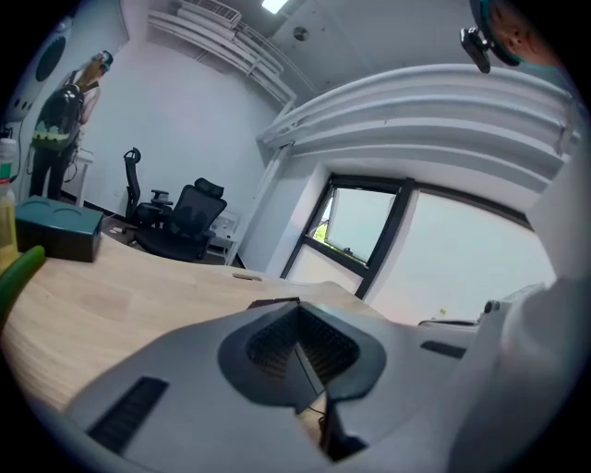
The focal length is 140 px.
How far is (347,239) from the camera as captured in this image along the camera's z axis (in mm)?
1494

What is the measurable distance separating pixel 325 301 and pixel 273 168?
1.726 m

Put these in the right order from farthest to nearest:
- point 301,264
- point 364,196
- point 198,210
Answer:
point 301,264
point 364,196
point 198,210

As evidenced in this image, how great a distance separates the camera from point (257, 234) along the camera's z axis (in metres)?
1.901

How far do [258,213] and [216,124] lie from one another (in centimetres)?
144.5

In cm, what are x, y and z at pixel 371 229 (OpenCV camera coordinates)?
(74.6, -5.7, 127.5)

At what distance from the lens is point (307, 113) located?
102.2 cm

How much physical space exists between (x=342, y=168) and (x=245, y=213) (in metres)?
1.372

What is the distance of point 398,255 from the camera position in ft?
3.089

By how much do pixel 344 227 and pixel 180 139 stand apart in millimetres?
2357

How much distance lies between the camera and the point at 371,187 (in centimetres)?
119.3

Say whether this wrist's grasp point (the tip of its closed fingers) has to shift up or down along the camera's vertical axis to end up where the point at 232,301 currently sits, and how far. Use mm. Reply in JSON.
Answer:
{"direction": "down", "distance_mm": 113}

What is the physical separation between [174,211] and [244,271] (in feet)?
3.945

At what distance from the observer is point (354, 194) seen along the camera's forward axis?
1.476 metres

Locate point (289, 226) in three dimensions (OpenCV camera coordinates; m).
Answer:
(-0.068, -0.092, 1.487)

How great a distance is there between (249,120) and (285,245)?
6.332 feet

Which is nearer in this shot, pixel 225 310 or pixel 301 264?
pixel 225 310

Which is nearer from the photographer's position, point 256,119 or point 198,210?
point 198,210

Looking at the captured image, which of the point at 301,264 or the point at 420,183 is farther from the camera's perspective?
the point at 301,264

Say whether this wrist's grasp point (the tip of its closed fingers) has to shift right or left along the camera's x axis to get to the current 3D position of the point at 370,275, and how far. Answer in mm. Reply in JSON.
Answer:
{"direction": "right", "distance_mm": 558}

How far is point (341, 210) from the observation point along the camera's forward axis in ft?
5.255

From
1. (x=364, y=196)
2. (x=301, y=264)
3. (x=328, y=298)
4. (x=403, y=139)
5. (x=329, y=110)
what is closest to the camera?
(x=328, y=298)

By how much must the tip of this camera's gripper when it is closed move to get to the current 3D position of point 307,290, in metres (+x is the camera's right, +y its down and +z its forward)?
(0.042, 0.196, 0.493)

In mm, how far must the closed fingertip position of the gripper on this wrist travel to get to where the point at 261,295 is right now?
346

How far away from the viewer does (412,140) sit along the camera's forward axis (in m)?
0.749

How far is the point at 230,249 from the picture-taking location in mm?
1780

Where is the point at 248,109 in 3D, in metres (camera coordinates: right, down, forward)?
(-0.703, -1.889, 1.609)
